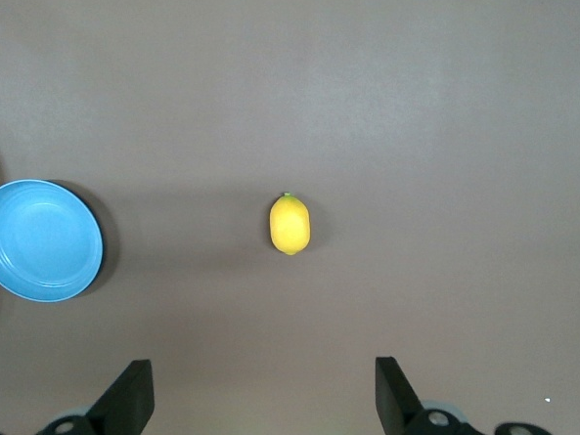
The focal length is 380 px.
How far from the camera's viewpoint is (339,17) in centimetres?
54.3

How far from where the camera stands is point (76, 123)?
0.575 m

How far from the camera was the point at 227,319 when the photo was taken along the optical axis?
635 millimetres

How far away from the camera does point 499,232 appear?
0.601m

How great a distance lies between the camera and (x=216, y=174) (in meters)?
0.588

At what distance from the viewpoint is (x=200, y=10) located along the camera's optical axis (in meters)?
0.543

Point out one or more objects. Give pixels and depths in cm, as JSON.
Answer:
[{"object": "lemon", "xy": [290, 225], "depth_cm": 54.1}, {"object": "blue plate", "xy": [39, 239], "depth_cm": 59.9}]

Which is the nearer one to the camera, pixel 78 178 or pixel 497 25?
pixel 497 25

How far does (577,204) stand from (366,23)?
43.2 centimetres

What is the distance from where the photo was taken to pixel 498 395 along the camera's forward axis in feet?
2.163

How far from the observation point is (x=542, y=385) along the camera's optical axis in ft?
2.148

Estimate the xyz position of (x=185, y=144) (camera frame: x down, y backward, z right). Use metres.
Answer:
(-0.112, -0.580, -0.160)

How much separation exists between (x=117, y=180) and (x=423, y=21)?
0.514 m

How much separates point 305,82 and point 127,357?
545mm

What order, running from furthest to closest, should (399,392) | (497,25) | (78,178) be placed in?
(78,178) → (497,25) → (399,392)

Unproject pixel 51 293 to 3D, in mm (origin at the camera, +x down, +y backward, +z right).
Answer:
(124, -606, -387)

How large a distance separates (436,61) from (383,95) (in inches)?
3.50

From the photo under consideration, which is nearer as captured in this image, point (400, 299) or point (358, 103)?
point (358, 103)
